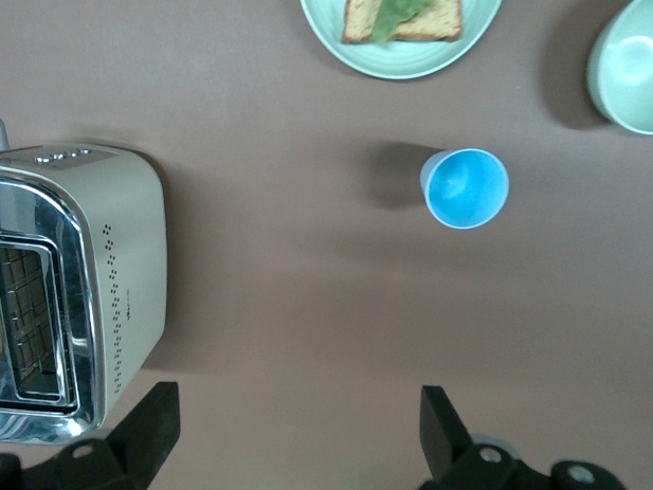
depth check: the spot at pixel <275, 241> vs the spot at pixel <4, 439>, which is farther
Answer:
Farther: the spot at pixel <275, 241>
From the camera, how far is the spot at pixel <151, 418>?
Answer:
It's about 12.7cm away.
please estimate depth for the spot at pixel <139, 227>
Answer:
It's 38.9cm away.
which one is more distant the spot at pixel <328, 121> or the spot at pixel <109, 241>
Answer:
The spot at pixel <328, 121> is further.
Could you tell me how far apart the spot at pixel <151, 418> and the spot at pixel <275, 241> really are?
Answer:
Around 36.7cm, point to point.
In this picture, how far from the camera is the spot at pixel <64, 430>?
Answer:
Estimated at 35.7cm.
I'm wondering how far the spot at pixel <4, 439> is from the spot at pixel <64, 430>.
Answer:
approx 5.4cm
How far is it from the spot at pixel <328, 121> over to the spot at pixel <139, 227>?
Answer:
Straight line: 22.3cm.
